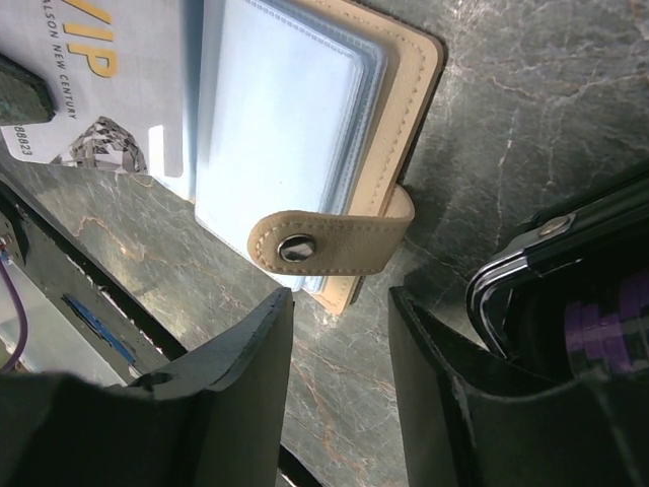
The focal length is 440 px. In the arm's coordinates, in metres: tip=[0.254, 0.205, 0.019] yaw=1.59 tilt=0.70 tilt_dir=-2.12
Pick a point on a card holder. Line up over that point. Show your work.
Card holder: at (357, 237)
Spot straight below the gripper: (355, 283)
Error right in the image ≈ 0.017 m
Error up in the image ≈ 0.035 m
Image right, in the arm's axes = (cos(yaw), sin(yaw)) = (cos(1.59), sin(1.59)) = (-0.019, 1.000)
Image up, in the arm's axes = (-sin(yaw), cos(yaw)) = (-1.000, -0.019)
Move = error right * image right + error up * image up = 0.017 * (-0.019, 1.000) + 0.035 * (-1.000, -0.019) = (-0.035, 0.016) m
Goal = tip + move = (0.254, 0.205) + (-0.035, 0.016) = (0.219, 0.221) m
Distance to move = sqrt((-0.035)^2 + 0.016^2) = 0.038 m
Lined up to begin with (within 0.02 m)? 0.038 >= 0.02, so no
